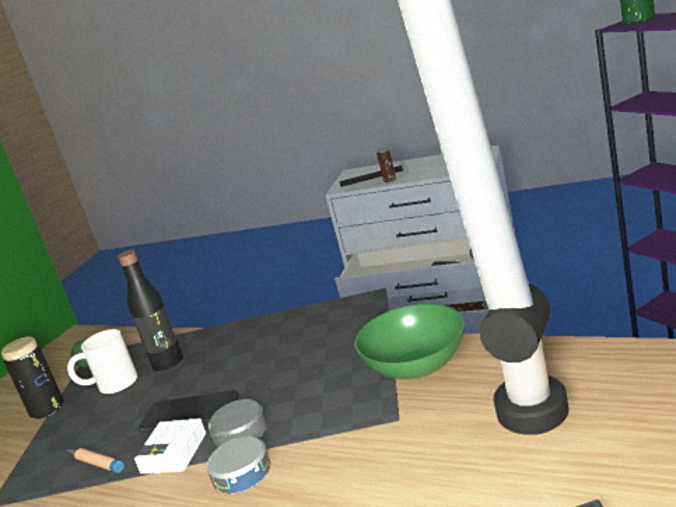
**Check whether the distance from the camera to the bowl at pixel (410, 341) is below 0.5 m.**
no

**am i right that the can at pixel (238, 465) is further from camera than the mug at pixel (105, 362)**
no

**How far does the marker at pixel (97, 460) lie from the point of view of this shot?**
1.161 m

**Find how much deeper the spot at pixel (440, 318) is than the spot at pixel (256, 448) in this image.**
0.183 m

